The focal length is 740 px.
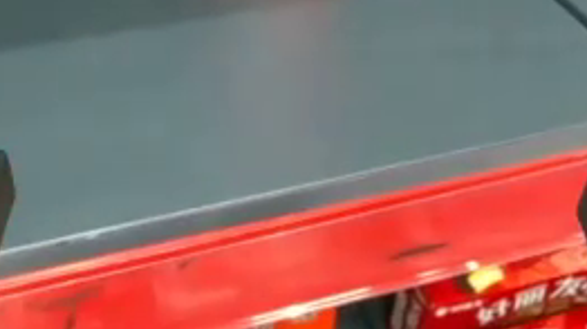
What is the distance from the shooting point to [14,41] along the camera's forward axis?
338 millimetres

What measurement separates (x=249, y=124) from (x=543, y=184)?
0.12 metres

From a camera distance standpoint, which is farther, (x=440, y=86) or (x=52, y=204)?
(x=440, y=86)

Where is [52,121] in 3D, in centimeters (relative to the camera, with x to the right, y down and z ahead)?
(-9.9, -1.7, 29.9)

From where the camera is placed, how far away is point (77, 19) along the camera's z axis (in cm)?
35.4

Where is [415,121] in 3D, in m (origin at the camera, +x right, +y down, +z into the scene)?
(0.049, -0.017, 0.311)

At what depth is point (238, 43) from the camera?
0.34m

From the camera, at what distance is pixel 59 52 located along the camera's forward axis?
1.095ft

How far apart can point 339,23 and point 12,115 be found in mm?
156

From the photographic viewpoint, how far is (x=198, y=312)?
0.27 m

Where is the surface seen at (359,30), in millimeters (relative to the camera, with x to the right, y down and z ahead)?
(30, -62, 359)

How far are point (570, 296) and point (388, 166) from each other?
44.9cm

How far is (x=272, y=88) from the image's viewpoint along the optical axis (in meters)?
0.32

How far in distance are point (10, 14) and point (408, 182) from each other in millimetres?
208

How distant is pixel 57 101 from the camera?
1.009 feet

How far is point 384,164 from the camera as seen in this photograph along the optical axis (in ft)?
0.95

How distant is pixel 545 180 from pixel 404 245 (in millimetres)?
64

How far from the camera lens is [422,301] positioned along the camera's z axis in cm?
63.4

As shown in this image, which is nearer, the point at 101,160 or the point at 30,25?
the point at 101,160
